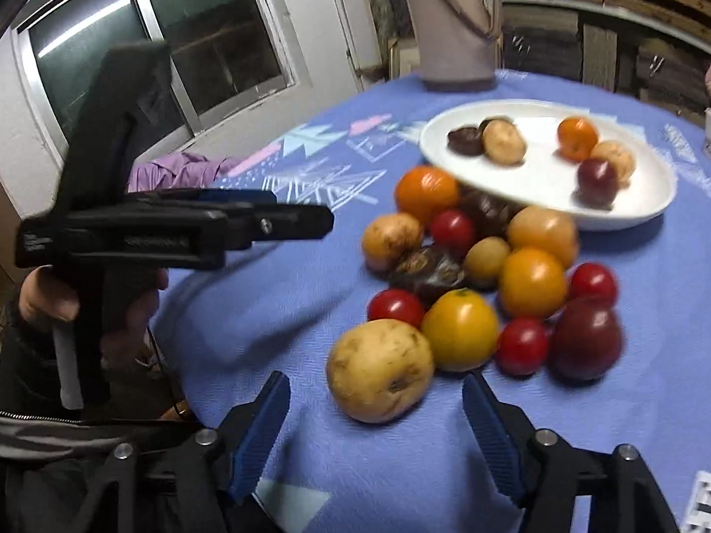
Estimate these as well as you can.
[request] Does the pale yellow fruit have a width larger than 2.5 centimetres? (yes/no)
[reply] Yes
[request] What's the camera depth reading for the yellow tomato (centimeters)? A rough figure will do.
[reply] 13
